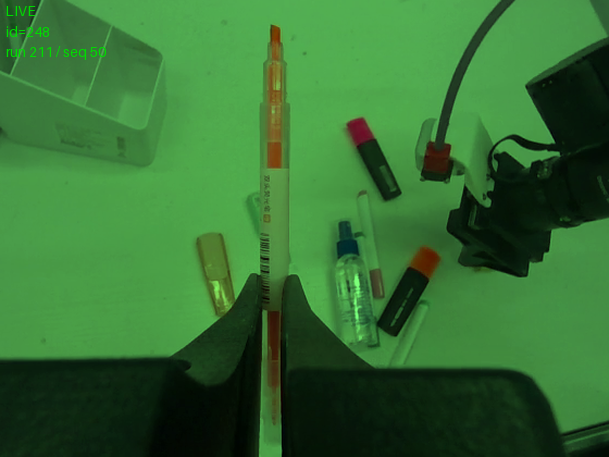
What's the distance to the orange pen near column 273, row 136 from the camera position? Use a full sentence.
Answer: The orange pen near column 273, row 136 appears at a camera distance of 5.2 inches.
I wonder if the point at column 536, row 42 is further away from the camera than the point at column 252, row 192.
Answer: yes
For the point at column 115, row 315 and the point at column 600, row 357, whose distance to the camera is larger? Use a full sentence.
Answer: Checking the point at column 115, row 315 against the point at column 600, row 357, the farther from the camera turns out to be the point at column 600, row 357.
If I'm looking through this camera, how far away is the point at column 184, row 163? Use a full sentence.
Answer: The range from the camera to the point at column 184, row 163 is 17.8 inches.
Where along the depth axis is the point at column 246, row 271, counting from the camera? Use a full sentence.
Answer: By my estimate, the point at column 246, row 271 is 16.8 inches from the camera.
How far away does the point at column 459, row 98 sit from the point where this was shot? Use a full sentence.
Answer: Looking through the camera, the point at column 459, row 98 is about 22.8 inches away.
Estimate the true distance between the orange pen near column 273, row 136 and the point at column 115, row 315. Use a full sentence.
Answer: The direct distance between the orange pen near column 273, row 136 and the point at column 115, row 315 works out to 12.6 inches.
